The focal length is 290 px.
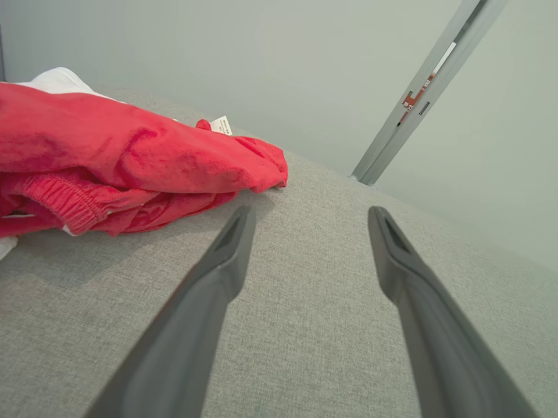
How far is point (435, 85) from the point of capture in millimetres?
624

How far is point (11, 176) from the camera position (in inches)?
6.03

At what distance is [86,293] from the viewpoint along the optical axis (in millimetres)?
191

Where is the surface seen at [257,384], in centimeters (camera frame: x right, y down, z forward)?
(-1.4, 11.4, 18.8)

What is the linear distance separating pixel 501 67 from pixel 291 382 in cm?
76.1

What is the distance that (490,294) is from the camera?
35.5 cm

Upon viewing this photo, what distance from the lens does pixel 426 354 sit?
6.1 centimetres

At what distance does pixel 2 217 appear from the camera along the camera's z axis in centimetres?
18.6

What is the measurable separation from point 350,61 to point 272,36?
0.18m

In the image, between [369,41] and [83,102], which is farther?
[369,41]

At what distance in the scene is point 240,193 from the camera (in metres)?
0.31

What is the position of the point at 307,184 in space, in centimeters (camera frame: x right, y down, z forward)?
(4.0, -3.4, 38.9)

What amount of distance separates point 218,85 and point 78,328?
25.18 inches

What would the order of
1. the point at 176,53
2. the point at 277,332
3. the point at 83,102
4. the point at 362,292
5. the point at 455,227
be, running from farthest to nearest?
the point at 176,53
the point at 455,227
the point at 362,292
the point at 277,332
the point at 83,102

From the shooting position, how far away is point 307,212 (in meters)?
0.33

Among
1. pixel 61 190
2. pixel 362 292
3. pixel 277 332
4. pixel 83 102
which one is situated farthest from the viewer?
pixel 362 292

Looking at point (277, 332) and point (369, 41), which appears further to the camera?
point (369, 41)

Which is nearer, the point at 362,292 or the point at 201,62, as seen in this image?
the point at 362,292

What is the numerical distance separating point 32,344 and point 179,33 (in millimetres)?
676

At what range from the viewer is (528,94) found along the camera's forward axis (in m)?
0.60

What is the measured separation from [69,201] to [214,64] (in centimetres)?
61.3

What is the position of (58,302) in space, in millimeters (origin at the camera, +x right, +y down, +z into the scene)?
(-135, 57, 182)

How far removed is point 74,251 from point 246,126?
59.5 cm
